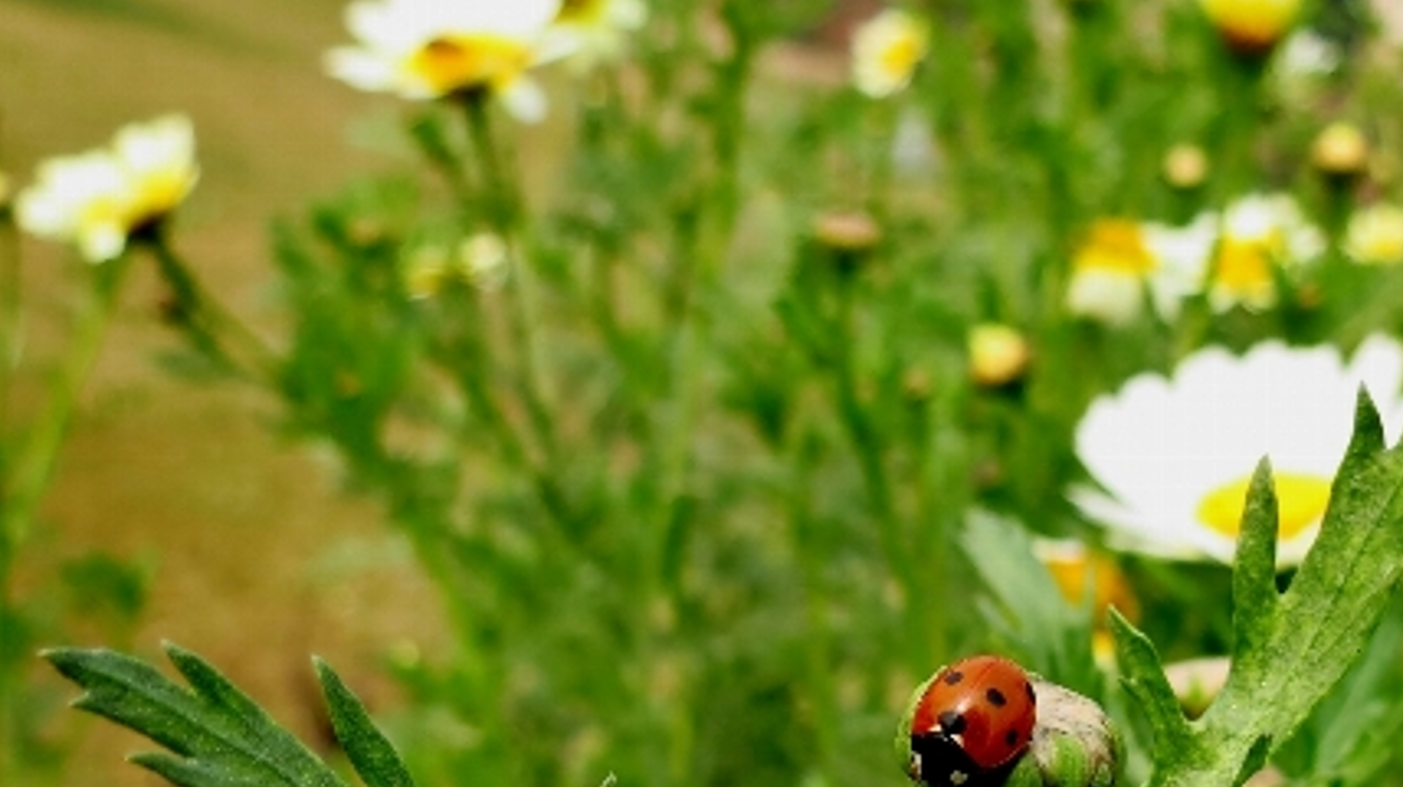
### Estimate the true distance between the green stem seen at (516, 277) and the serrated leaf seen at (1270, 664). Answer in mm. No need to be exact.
180 mm.

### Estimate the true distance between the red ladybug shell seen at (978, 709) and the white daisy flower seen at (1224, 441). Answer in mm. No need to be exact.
89 mm.

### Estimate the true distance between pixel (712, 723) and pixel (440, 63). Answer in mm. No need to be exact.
94 mm.

